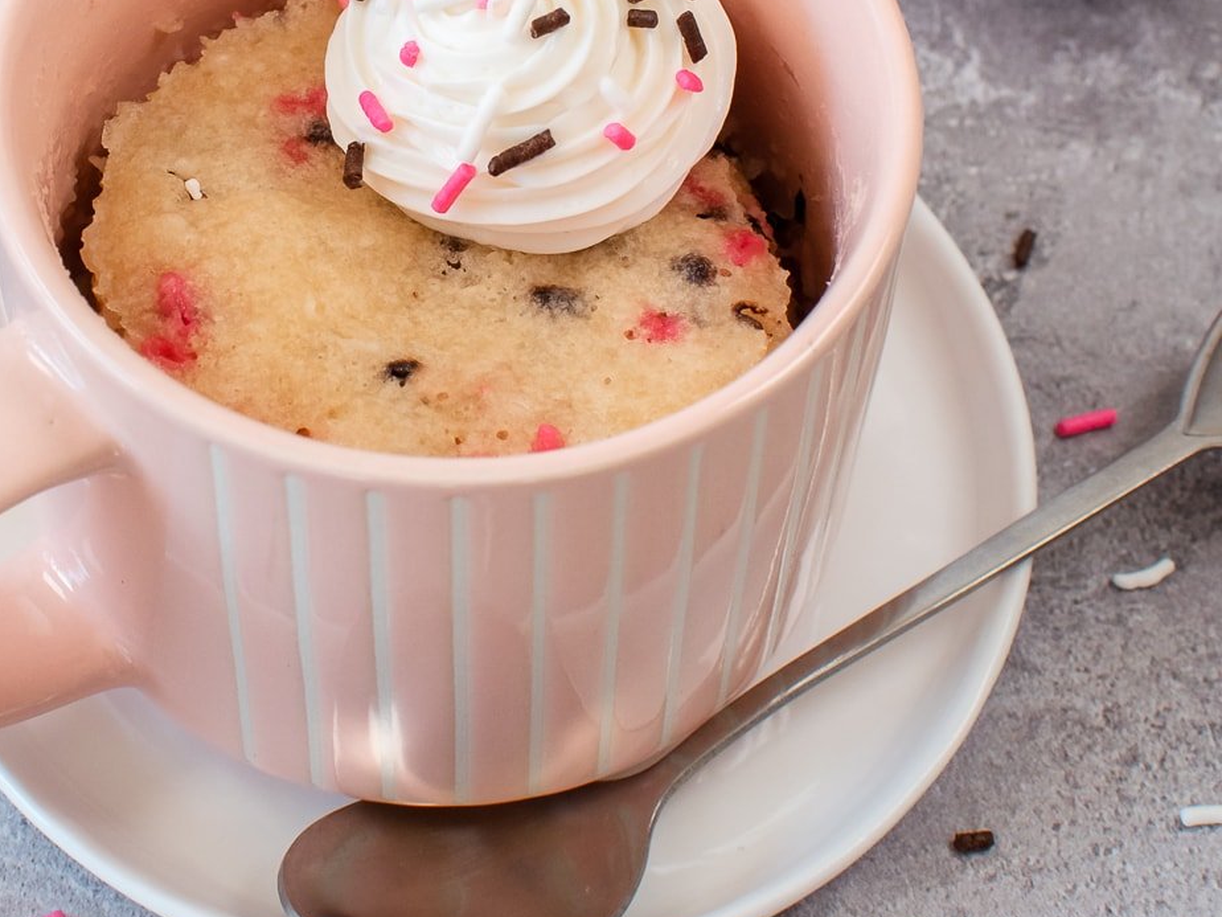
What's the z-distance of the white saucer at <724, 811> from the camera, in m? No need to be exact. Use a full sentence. The z-distance from the camera to the white saucer at <724, 811> is 0.40m.
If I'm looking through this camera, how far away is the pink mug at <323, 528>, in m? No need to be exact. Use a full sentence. Looking through the camera, the pink mug at <323, 528> is about 0.36m away.
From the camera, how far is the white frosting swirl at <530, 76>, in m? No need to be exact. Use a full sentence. In this image, the depth of the white frosting swirl at <530, 76> is roughly 0.40m.
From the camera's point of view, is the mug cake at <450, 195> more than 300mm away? yes
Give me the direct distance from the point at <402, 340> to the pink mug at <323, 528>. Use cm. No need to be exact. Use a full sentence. In the real scene, the point at <402, 340> and the pink mug at <323, 528> are separated by 5cm, point to point.
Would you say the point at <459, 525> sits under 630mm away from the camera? yes
